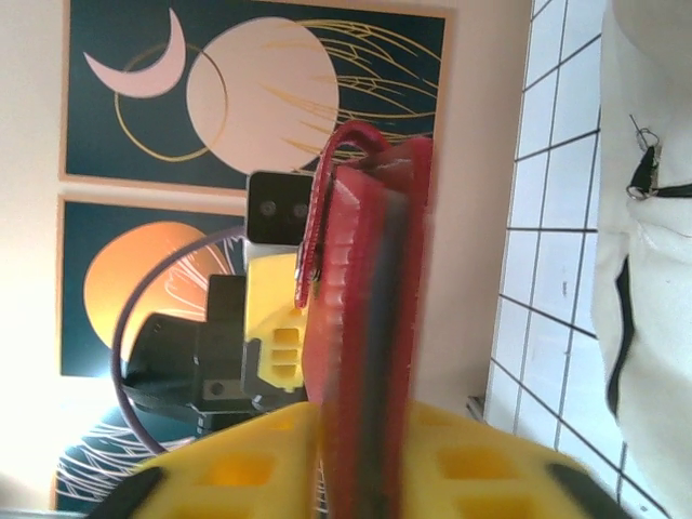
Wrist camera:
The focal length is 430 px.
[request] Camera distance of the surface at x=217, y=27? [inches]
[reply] Roughly 27.2in.
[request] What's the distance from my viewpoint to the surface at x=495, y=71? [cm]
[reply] Roughly 69.0cm.
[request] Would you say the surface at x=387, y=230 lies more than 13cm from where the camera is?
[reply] No.
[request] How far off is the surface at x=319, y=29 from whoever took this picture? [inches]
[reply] Roughly 27.2in.
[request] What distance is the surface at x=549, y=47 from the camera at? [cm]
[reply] Roughly 54.3cm.
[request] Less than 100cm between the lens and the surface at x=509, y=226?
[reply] Yes.
